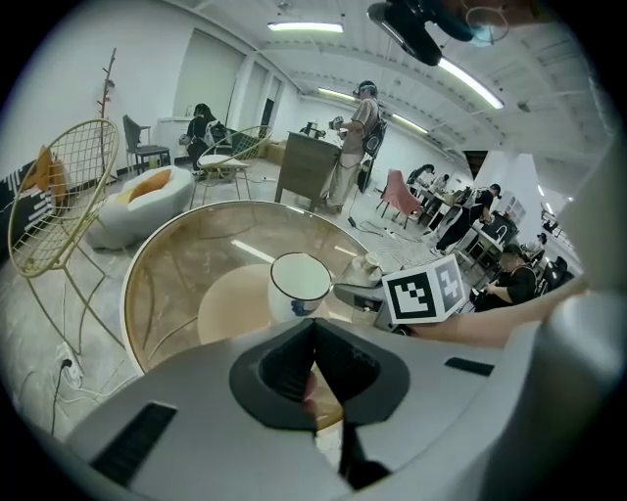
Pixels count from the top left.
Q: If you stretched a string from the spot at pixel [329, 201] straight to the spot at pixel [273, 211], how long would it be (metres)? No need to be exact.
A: 1.4 m
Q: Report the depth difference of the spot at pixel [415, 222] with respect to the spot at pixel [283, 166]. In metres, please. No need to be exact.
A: 2.0 m
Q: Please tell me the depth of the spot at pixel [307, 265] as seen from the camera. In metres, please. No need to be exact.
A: 0.2 m
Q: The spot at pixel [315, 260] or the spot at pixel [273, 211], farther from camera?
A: the spot at pixel [273, 211]
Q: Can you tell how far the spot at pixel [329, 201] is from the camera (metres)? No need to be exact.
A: 1.8 m
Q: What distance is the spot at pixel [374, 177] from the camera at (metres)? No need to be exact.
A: 4.8 m
